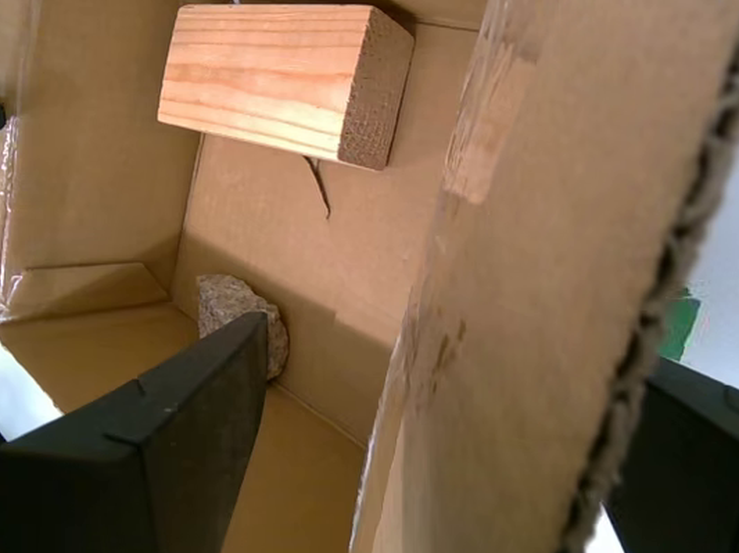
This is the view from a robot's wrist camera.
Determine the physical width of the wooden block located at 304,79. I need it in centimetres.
about 5.8 cm
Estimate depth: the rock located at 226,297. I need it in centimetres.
about 28.4 cm
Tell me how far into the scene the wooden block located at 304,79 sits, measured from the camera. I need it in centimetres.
about 21.8 cm
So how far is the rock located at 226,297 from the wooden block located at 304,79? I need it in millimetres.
about 124 mm
